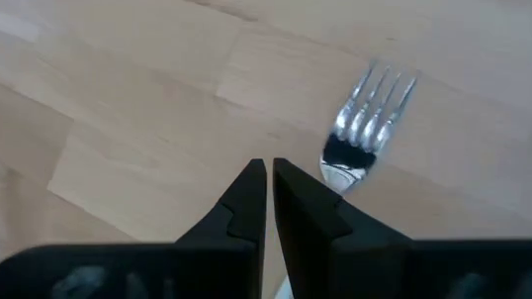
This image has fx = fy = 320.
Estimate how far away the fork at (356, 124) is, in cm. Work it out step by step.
Actual span ≈ 2.8 cm
Edges: (338, 115), (388, 140)
Span in the image = √((388 − 338)² + (140 − 115)²) = 56 px
Distance = focal length × actual span ÷ span in the image = 320 × 2.8 ÷ 56 = 16.0 cm
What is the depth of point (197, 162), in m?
0.18
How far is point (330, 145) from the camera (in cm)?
17.0
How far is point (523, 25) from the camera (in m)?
0.16
